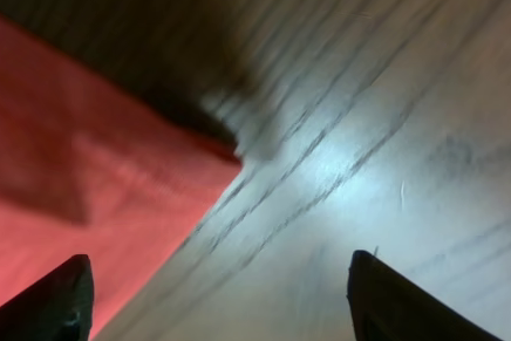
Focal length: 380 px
(1) Give the up/down error between the gripper's forward axis and the cloth seen at (16, 170), measured in the wrist camera view.
Solution: 0.021 metres up.
(2) Is the gripper going to be short of the cloth seen at (16, 170) even after moving 0.04 metres in the direction it points? Return a boolean.
Solution: False
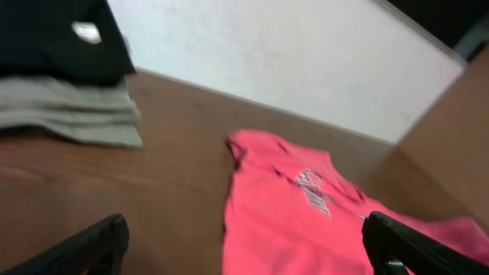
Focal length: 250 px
(3) Give the up/down error between the gripper's forward axis and the black garment seen at (43, 49), measured in the wrist camera view.
Solution: 0.042 metres up.
(4) Is the gripper going to be short of the black garment seen at (43, 49) even after moving 0.5 metres in the direction it points? Return a boolean.
Solution: False
